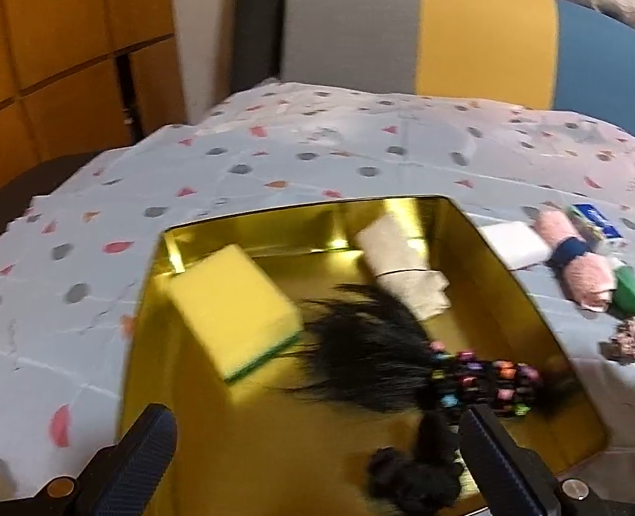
I'd like the distance from the camera to the spot at pixel [501, 76].
[A] 0.47 m [B] 0.87 m
B
Distance of the spot at pixel [278, 47] from the lens?
[A] 1.07 m [B] 0.50 m [C] 0.73 m [D] 1.55 m
A
Please report the distance between the lens and the spot at pixel [594, 375].
[A] 0.39 m [B] 0.25 m
B
Distance, the spot at pixel [207, 191] to the spot at pixel [594, 375]?
[A] 0.48 m [B] 2.61 m [C] 0.84 m [D] 1.48 m
A
How far is the spot at pixel [81, 232] from me, looking through this camera?
[A] 0.43 m [B] 0.24 m [C] 0.78 m
A
Which is nearest the camera out of the spot at pixel [479, 69] and the spot at pixel [504, 182]?
[A] the spot at pixel [504, 182] [B] the spot at pixel [479, 69]
A
Measure the straight-line distance from the spot at pixel [278, 47] to the spot at pixel [501, 76].
[A] 0.65 m [B] 1.04 m [C] 0.26 m [D] 0.41 m
A
How far away from the viewer does the spot at pixel [207, 191] sit?
[A] 0.49 m [B] 0.29 m
A
